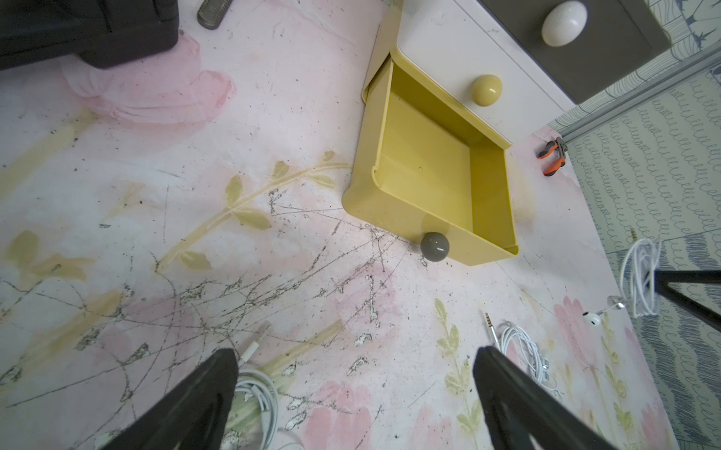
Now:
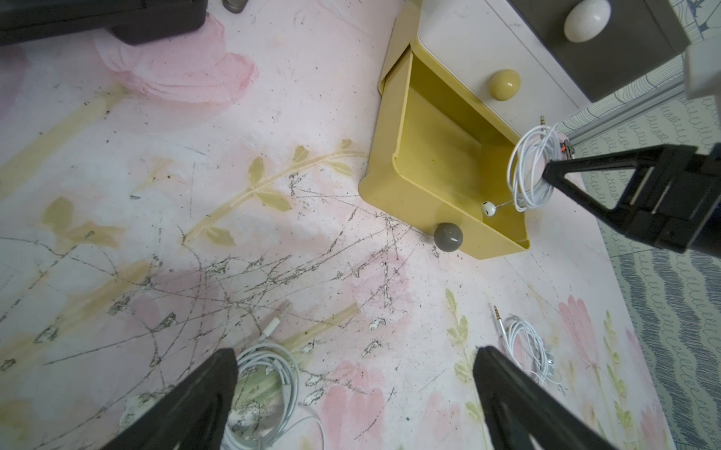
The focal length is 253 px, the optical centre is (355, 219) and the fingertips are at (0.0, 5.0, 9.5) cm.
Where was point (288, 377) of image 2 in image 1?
[267, 403]
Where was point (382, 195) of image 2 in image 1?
[365, 208]
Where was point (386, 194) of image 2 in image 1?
[369, 207]
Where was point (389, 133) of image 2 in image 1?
[370, 145]
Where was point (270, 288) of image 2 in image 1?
[249, 310]
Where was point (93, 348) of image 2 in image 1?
[59, 386]
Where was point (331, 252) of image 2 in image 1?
[313, 269]
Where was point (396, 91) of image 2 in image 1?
[377, 101]
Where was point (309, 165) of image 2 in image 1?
[290, 180]
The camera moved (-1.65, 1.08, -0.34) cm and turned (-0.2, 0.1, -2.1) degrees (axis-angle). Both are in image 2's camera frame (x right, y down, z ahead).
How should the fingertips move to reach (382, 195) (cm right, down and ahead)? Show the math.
Match in image 1: (365, 208)
Lens distortion: small
Without the rotation = (365, 208) rotated by (0.2, -0.1, 2.1) degrees = (365, 207)
Disparity in x = 365 - 382 = -17 px
Pixels from centre = 365 - 355 = 10 px
Depth = (focal length × move right - pixels from centre × move ahead) / disparity = (253 × (-1.65) - 10 × (-0.34)) / (-17) = (-417.45 - (-3.4)) / (-17) = -414.05 / (-17) = 24.4 cm
Right of the camera ≈ 2.6 cm
Down from the camera ≈ -2.1 cm
From the fingertips = (right, down, depth) - fingertips = (2.6, -2.1, 24.4) - (0.0, 5.0, 9.5) = (2.6, -7.1, 14.9) cm
Between the fingers? no
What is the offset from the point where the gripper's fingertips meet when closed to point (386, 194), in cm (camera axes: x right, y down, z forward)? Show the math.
Match in image 1: (369, 207)
Lens distortion: small
Without the rotation = (369, 207) rotated by (0.2, -0.1, 2.1) degrees = (369, 207)
Disparity in x = 369 - 386 = -17 px
Pixels from centre = 369 - 355 = 14 px
Depth = (focal length × move right - pixels from centre × move ahead) / disparity = (253 × (-1.65) - 14 × (-0.34)) / (-17) = (-417.45 - (-4.76)) / (-17) = -412.69 / (-17) = 24.3 cm
Right of the camera ≈ 3.0 cm
Down from the camera ≈ -2.2 cm
From the fingertips = (right, down, depth) - fingertips = (3.0, -2.2, 24.3) - (0.0, 5.0, 9.5) = (3.0, -7.2, 14.8) cm
Between the fingers? no
